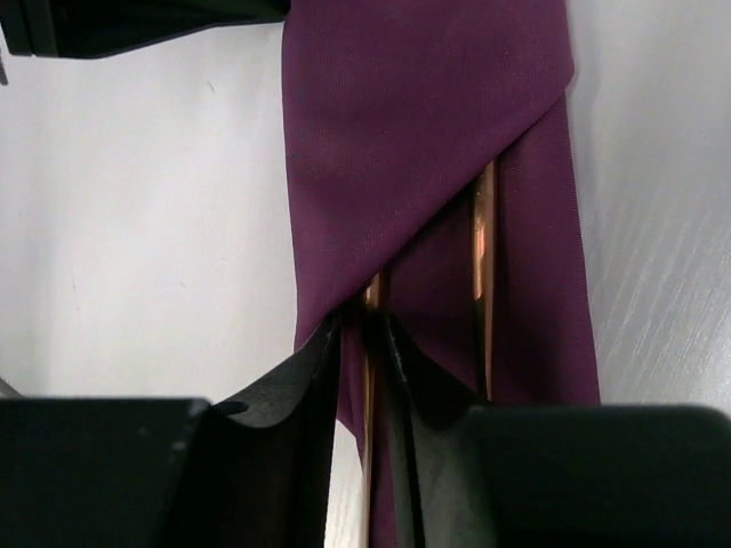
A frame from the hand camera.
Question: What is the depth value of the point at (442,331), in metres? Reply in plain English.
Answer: It's 0.141m away.

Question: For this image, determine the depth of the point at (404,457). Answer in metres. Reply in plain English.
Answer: It's about 0.081m away.

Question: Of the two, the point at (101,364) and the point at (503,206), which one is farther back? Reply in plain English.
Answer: The point at (101,364).

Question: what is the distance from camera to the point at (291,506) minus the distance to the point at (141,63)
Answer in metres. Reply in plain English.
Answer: That's about -0.147m.

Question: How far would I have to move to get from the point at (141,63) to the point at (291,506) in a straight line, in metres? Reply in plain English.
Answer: Roughly 0.222m in a straight line.

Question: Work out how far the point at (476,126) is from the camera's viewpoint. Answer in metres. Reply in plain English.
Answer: That's 0.126m.

